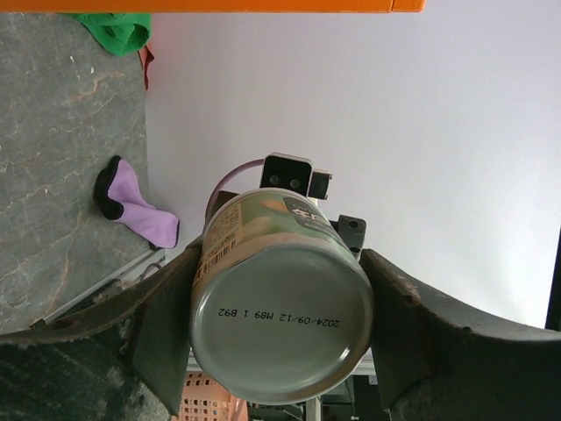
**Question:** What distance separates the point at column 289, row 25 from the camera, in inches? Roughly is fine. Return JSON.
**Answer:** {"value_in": 28}

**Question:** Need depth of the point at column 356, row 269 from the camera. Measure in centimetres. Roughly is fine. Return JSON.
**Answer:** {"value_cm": 11}

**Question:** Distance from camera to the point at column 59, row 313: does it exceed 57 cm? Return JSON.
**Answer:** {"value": false}

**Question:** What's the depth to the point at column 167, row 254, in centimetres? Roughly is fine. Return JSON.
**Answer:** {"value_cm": 80}

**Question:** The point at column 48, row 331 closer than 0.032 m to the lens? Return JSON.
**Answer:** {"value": false}

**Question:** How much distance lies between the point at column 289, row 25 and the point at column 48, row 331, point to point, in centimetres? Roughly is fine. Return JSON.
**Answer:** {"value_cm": 76}

